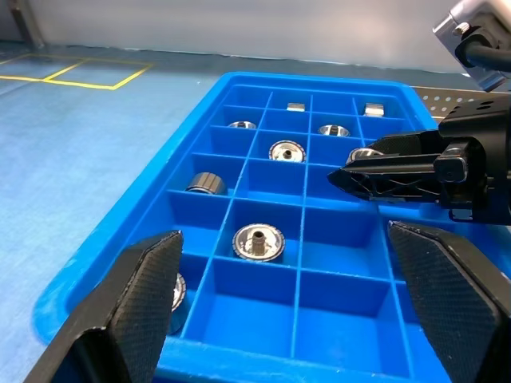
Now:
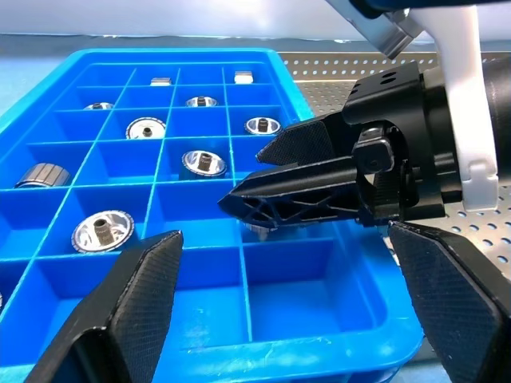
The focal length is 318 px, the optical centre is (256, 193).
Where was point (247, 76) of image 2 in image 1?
[379, 109]
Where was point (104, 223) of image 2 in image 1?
[261, 235]
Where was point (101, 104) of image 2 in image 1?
[245, 123]
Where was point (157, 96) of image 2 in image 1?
[294, 121]
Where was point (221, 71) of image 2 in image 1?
[352, 102]
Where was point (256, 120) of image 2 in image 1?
hidden
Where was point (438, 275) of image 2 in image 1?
on the gripper
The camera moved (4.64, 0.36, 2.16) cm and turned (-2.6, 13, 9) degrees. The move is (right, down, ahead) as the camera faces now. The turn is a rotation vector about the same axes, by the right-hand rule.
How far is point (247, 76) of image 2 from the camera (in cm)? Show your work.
Match in image 1: (379, 109)
Lens distortion: small
Without the rotation = (379, 109) rotated by (2.6, -13, -9) degrees = (288, 86)
Parallax in x = 288 − 247 = 41 px
Pixels from centre = 288 − 256 = 32 px
Depth = (focal length × move right − pixels from centre × move ahead) ÷ parallax = (318 × 4.64 − 32 × 2.16) ÷ 41 = (1475.52 − 69.12) ÷ 41 = 1406.4 ÷ 41 = 34.3 cm
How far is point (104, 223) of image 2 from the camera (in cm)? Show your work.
Match in image 1: (261, 235)
Lens distortion: small
Without the rotation = (261, 235) rotated by (2.6, -13, -9) degrees = (194, 226)
Parallax in x = 194 − 104 = 90 px
Pixels from centre = 194 − 256 = -62 px
Depth = (focal length × move right − pixels from centre × move ahead) ÷ parallax = (318 × 4.64 − (-62) × 2.16) ÷ 90 = (1475.52 − (-133.92)) ÷ 90 = 1609.44 ÷ 90 = 17.9 cm
